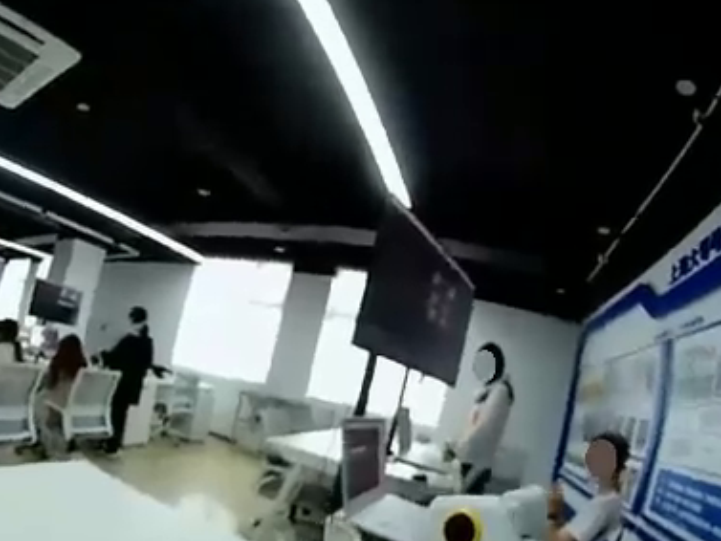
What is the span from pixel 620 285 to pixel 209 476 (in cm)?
407.3

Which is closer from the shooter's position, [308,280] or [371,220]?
[371,220]

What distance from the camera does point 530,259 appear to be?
3.77 metres

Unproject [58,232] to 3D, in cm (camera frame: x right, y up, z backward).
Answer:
(-460.0, 93.3, -505.7)

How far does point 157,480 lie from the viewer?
2.58 meters

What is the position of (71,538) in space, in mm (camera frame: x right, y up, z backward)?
(-572, -488, -510)

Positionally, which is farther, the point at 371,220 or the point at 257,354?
the point at 257,354

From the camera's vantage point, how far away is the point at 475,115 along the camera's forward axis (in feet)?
7.38

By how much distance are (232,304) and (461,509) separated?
560.7cm

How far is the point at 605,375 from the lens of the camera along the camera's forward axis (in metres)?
2.96

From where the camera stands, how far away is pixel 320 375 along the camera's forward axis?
15.864ft

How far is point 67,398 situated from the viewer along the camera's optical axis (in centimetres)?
217.3

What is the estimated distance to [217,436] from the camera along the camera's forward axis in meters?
4.65

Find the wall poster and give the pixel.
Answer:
(710, 406)

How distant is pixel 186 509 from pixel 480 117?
3.19 meters

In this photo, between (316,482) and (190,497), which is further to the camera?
(190,497)

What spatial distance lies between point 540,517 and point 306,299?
5161 mm

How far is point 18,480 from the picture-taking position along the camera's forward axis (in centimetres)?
63.8
